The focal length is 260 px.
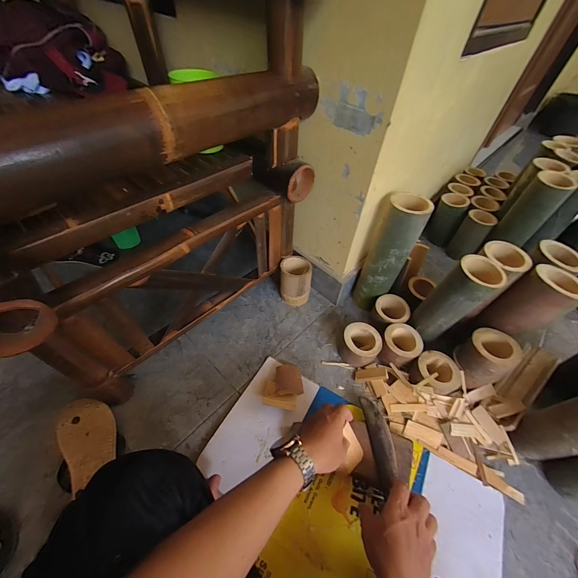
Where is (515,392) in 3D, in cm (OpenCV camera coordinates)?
(53.8, 24.6, 62.4)

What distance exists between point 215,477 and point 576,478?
2.197 ft

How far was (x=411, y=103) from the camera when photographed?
44.4 centimetres

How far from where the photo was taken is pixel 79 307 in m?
0.38

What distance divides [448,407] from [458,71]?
0.69 m

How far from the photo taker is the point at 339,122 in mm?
484

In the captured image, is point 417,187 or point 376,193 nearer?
point 376,193

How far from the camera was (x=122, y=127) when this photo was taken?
0.992ft

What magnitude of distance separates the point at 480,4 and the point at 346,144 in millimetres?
294

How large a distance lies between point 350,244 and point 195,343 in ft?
1.52

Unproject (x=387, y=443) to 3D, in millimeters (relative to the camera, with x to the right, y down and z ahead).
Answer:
(196, 310, 525)

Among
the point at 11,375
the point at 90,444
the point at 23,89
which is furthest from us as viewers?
the point at 23,89

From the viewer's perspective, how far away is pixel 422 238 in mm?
1027

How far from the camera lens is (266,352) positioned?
0.67 m

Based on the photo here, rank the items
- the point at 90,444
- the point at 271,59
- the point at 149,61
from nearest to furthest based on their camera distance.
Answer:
the point at 271,59
the point at 90,444
the point at 149,61

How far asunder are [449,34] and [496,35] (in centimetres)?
29.9

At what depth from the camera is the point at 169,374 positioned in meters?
0.62

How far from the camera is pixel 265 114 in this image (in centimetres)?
43.1

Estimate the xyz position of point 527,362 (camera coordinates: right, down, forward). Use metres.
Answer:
(0.629, 0.193, 0.691)

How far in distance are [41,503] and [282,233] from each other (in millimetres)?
703

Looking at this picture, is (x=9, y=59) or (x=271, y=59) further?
(x=9, y=59)

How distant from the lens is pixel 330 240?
2.202ft

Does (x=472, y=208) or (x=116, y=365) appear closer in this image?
(x=116, y=365)
